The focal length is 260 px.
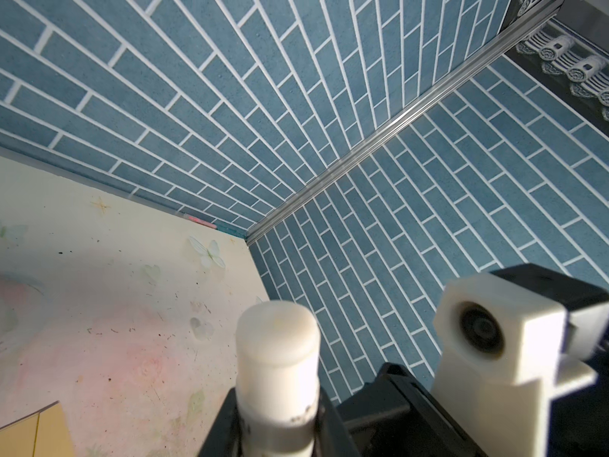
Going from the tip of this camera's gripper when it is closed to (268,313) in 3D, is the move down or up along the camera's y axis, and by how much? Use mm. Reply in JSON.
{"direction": "up", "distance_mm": 36}

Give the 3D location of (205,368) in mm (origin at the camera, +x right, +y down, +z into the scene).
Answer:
(-173, 228, 412)

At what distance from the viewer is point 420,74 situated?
2.251 ft

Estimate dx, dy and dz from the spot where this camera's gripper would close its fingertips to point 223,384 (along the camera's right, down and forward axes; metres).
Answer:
(-0.135, 0.204, 0.338)

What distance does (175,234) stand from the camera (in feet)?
1.756

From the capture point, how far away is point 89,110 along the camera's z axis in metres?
0.361

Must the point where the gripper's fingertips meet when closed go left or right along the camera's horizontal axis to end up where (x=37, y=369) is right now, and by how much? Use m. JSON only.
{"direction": "left", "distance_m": 0.268}

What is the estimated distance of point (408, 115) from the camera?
0.765m

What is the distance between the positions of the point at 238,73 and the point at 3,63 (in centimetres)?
29.6

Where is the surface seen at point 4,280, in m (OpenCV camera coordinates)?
(-0.333, 0.052, 0.242)

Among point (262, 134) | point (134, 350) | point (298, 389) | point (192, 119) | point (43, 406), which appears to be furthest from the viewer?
point (262, 134)

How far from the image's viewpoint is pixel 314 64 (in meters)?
0.504

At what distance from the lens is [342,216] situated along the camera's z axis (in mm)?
794

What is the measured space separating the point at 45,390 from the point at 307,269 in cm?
63.9

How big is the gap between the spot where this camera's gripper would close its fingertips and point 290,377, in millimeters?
37

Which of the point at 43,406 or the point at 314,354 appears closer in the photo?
the point at 314,354

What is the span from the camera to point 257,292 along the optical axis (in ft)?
2.351

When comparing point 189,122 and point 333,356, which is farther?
point 333,356

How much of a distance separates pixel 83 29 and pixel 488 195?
80.9 centimetres

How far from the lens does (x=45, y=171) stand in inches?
13.86

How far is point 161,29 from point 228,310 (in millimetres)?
472

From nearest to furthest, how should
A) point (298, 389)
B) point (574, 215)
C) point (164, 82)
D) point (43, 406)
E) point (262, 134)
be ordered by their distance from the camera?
point (298, 389) < point (43, 406) < point (164, 82) < point (262, 134) < point (574, 215)

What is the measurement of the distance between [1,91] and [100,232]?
195 millimetres

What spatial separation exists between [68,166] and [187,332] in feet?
1.109

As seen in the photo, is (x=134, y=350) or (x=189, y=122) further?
(x=189, y=122)

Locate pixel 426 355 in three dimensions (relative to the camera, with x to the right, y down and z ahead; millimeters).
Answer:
(295, 294, 645)

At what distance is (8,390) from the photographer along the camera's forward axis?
20.0 centimetres
